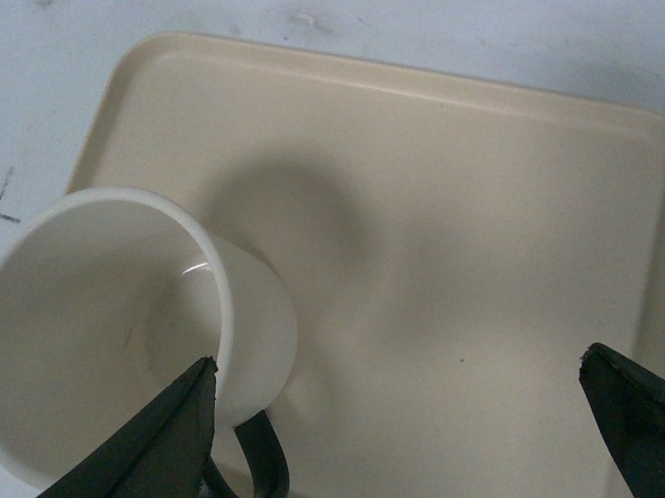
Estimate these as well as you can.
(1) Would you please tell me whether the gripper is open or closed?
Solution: The gripper is open.
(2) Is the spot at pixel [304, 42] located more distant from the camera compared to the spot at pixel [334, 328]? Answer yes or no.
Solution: Yes.
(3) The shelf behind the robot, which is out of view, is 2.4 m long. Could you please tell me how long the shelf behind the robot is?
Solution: The shelf behind the robot is 2.4 m long.
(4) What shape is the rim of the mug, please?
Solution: Round, like a circle.
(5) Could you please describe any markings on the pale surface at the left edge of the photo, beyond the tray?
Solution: There are a few short dark lines on the pale surface there.
